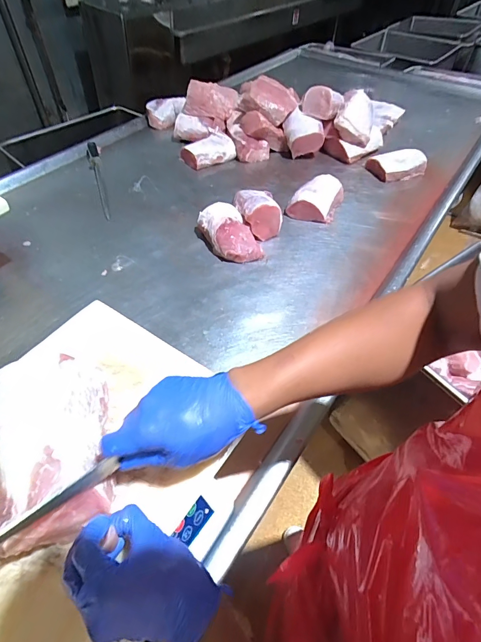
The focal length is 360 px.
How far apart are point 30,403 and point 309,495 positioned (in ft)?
3.992

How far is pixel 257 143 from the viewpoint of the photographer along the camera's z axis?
4.057 feet

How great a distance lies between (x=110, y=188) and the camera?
1.129m

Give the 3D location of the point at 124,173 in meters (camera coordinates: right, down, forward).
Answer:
(-0.380, -0.484, 1.192)

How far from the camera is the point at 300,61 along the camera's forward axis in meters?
2.117

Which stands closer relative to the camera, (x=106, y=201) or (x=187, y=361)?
(x=187, y=361)

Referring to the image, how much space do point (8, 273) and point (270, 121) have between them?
955mm

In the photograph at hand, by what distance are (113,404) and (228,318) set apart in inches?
14.52

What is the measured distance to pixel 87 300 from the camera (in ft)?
2.665

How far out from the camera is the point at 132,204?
1068 millimetres

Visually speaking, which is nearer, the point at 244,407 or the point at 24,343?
the point at 244,407

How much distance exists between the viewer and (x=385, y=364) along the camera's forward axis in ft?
1.132

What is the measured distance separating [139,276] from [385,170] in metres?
0.837

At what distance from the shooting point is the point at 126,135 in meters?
1.416

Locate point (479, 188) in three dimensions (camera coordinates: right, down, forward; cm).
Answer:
(146.5, -80.9, 221.8)

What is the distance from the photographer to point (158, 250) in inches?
36.68

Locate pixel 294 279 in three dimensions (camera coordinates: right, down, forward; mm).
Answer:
(130, -99, 866)

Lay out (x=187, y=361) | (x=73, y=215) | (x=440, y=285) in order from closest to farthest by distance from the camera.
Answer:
(x=440, y=285) < (x=187, y=361) < (x=73, y=215)

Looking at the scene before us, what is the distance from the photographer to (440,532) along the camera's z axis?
7.79 inches

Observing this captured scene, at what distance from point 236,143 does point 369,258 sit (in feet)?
2.193

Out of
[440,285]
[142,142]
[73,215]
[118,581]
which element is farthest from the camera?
[142,142]

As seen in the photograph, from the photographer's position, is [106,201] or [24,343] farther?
[106,201]

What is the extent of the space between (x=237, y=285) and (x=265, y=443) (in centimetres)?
38.7
